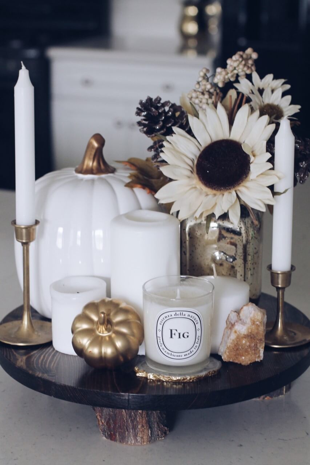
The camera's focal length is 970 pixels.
* **Euclidean distance the gold-edged coaster near (x=177, y=377) to the surface at (x=41, y=375):** 14.5 cm
* **3D dist the glass candle jar near (x=177, y=323) to the speckled silver vase near (x=225, y=249):** 19.4 cm
* **the glass candle jar near (x=177, y=323) depth (from camera):** 99.0 cm
